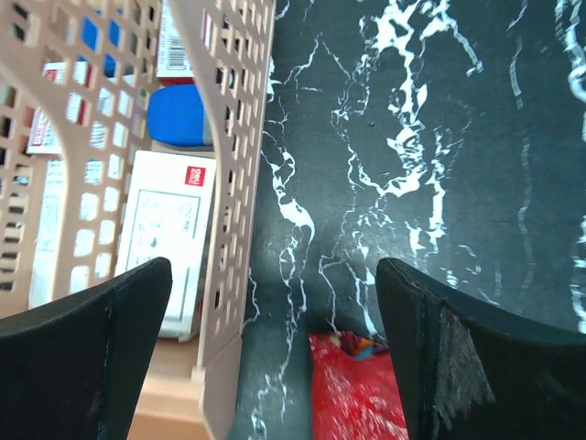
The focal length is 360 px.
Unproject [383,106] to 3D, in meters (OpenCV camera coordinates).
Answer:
(0.066, -0.086, 0.265)

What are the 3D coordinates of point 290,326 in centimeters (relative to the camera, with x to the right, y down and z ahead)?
(-0.2, 7.4, 25.7)

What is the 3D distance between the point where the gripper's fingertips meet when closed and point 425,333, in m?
0.068

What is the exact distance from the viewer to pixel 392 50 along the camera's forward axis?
0.267m

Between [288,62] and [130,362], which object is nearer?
[130,362]

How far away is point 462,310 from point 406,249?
17.3 centimetres

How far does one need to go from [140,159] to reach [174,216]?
0.145 feet

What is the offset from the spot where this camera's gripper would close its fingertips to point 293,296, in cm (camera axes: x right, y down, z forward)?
(0.8, 3.6, 10.9)

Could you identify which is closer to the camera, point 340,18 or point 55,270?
point 55,270

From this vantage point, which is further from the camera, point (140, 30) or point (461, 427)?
point (140, 30)

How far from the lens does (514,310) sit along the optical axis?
0.812 feet

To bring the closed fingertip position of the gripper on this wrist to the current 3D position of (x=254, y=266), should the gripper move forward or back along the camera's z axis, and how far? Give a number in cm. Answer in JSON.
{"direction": "forward", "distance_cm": 11.2}

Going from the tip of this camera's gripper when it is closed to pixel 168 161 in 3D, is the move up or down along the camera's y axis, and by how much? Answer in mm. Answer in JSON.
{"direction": "up", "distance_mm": 56}

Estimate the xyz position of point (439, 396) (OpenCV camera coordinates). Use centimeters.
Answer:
(3.8, 4.5, 9.2)

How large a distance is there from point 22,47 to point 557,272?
33.1 centimetres

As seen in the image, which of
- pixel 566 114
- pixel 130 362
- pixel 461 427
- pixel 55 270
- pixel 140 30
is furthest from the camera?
pixel 566 114

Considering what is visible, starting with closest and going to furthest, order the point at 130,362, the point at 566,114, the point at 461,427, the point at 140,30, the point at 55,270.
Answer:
the point at 461,427 < the point at 130,362 < the point at 55,270 < the point at 140,30 < the point at 566,114

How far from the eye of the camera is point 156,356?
0.203m

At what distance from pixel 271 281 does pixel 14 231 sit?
0.198m

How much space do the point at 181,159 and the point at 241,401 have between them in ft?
0.564

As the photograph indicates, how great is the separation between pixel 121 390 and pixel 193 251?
0.415ft

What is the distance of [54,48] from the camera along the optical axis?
16.6 centimetres

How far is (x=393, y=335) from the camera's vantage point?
0.421 ft

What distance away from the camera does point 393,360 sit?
0.129 m

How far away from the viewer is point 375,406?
20.9cm

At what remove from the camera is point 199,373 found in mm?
171

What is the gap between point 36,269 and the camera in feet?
0.843
